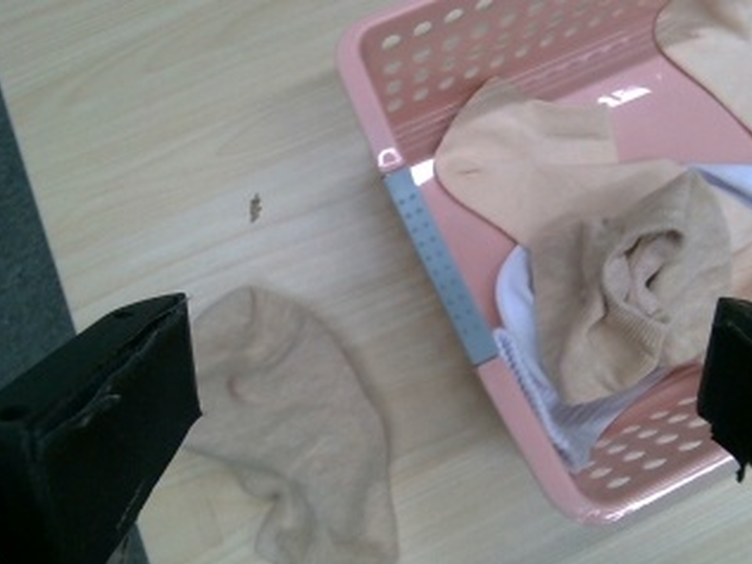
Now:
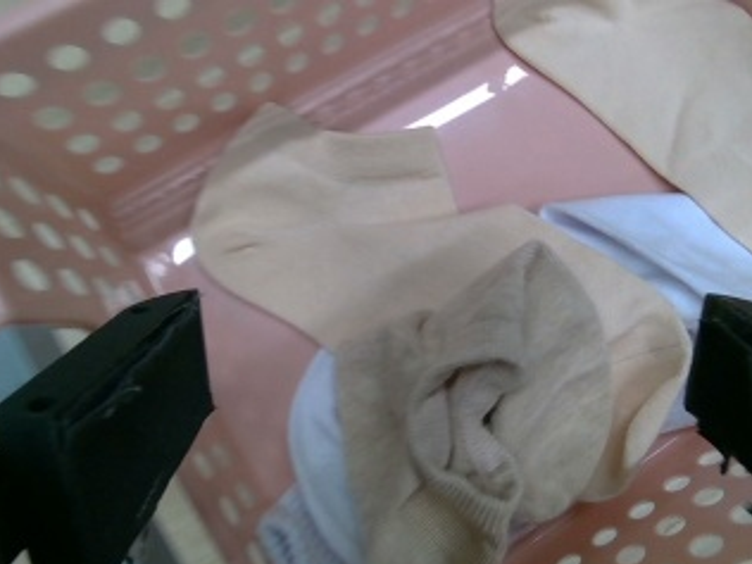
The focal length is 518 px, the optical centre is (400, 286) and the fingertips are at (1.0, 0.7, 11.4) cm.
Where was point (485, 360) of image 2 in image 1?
[663, 231]
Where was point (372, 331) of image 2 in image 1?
[565, 228]
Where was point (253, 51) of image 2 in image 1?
[504, 38]
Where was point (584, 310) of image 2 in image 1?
[719, 222]
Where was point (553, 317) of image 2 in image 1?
[700, 221]
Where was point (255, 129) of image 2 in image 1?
[487, 93]
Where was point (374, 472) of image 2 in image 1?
[556, 323]
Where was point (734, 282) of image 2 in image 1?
out of view
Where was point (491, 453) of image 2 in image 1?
[651, 302]
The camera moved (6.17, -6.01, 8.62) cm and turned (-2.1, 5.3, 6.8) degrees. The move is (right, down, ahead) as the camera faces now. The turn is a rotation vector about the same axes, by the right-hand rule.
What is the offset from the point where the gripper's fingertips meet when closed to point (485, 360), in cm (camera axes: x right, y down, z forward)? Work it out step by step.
Match in image 1: (663, 231)
Lens distortion: small
Without the rotation = (663, 231) rotated by (2.1, -5.3, -6.8) degrees = (598, 187)
Parallax in y = 187 − 360 = -173 px
Pixels from centre = 187 − 286 = -99 px
Depth = (focal length × move down − pixels from centre × move ahead) ÷ parallax = (518 × (-6.01) − (-99) × 8.62) ÷ (-173) = (-3113.18 − (-853.38)) ÷ (-173) = -2259.8 ÷ (-173) = 13.1 cm
Right of the camera = (x − centre x) × depth ÷ focal length = (485 − 400) × 13.1 ÷ 518 = 2.1 cm
Down from the camera = (y − centre y) × depth ÷ focal length = (360 − 286) × 13.1 ÷ 518 = 1.9 cm
From the fingertips = (right, down, depth) − fingertips = (2.1, 1.9, 13.1) − (1.0, 0.7, 11.4) = (1.1, 1.2, 1.7) cm
Between the fingers? maybe
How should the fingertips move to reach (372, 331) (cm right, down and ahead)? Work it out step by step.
Match in image 1: (565, 228)
Lens distortion: small
Without the rotation = (565, 228) rotated by (2.1, -5.3, -6.8) degrees = (506, 194)
Parallax in y = 194 − 331 = -137 px
Pixels from centre = 194 − 286 = -92 px
Depth = (focal length × move down − pixels from centre × move ahead) ÷ parallax = (518 × (-6.01) − (-92) × 8.62) ÷ (-137) = (-3113.18 − (-793.04)) ÷ (-137) = -2320.14 ÷ (-137) = 16.9 cm
Right of the camera = (x − centre x) × depth ÷ focal length = (372 − 400) × 16.9 ÷ 518 = -0.9 cm
Down from the camera = (y − centre y) × depth ÷ focal length = (331 − 286) × 16.9 ÷ 518 = 1.5 cm
From the fingertips = (right, down, depth) − fingertips = (-0.9, 1.5, 16.9) − (1.0, 0.7, 11.4) = (-1.9, 0.8, 5.5) cm
Between the fingers? no
